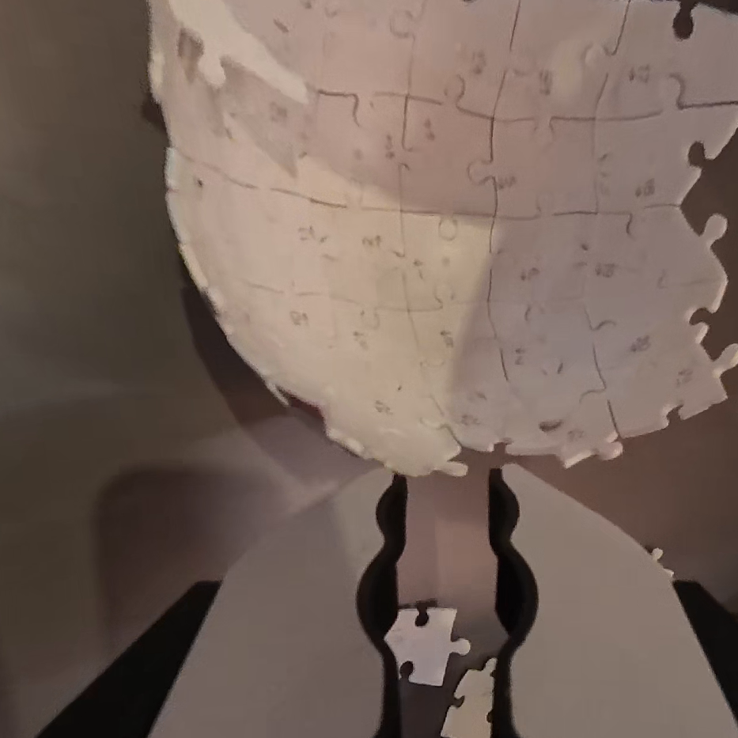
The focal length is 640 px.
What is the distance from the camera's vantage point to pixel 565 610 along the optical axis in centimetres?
8.0

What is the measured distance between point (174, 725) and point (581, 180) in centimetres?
16.7

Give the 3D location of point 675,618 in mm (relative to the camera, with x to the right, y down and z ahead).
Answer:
(42, 34, 77)

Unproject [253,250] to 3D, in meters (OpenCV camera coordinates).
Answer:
(-0.025, -0.024, 0.165)

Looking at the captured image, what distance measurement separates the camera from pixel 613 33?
17.2 cm

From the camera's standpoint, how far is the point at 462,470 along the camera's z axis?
0.159m

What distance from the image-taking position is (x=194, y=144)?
144mm

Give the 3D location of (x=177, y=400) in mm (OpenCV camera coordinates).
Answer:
(-48, 11, 176)

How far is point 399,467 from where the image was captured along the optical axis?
13.7 cm

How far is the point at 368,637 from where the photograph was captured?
0.079 m

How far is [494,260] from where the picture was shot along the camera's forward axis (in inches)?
7.69

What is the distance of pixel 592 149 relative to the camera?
18.1cm

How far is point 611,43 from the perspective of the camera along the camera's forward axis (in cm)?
17.3
